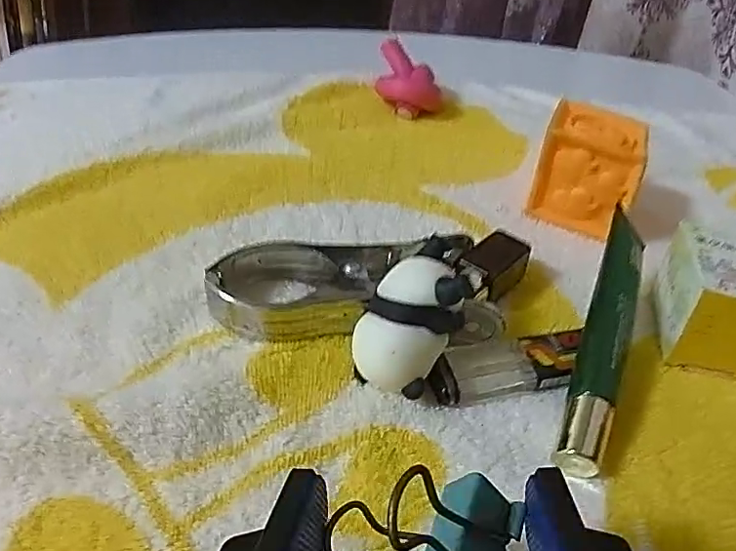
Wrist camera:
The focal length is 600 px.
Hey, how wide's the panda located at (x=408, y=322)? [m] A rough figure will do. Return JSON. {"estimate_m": 0.03}
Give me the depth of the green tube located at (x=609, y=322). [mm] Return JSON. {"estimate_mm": 220}
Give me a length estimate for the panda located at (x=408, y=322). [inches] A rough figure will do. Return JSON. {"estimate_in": 2}
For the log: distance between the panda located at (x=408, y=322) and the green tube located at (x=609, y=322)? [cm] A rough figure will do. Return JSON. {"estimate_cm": 8}
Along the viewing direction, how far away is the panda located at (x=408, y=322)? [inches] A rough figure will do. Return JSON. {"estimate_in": 8}
